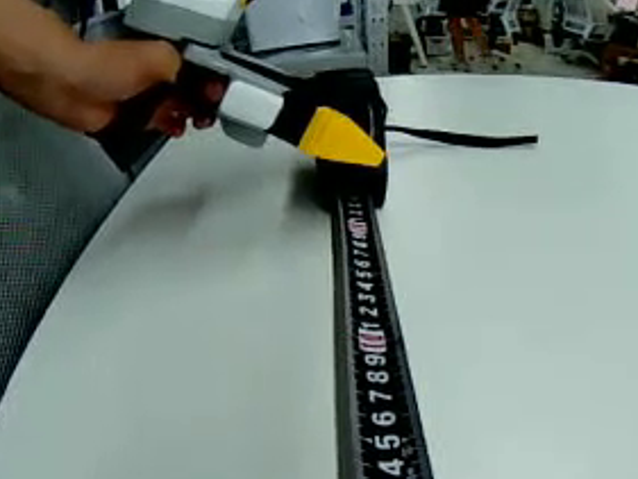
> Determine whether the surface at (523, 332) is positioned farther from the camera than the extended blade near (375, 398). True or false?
true
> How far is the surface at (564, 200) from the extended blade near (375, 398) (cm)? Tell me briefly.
Looks like 22.0 cm.
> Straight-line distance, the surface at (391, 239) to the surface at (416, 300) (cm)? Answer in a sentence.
I'd say 6.0 cm.
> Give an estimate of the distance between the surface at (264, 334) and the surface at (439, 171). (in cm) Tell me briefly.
Around 20.3 cm.
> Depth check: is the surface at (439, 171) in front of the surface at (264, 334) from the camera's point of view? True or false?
false
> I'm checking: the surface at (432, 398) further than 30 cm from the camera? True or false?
false
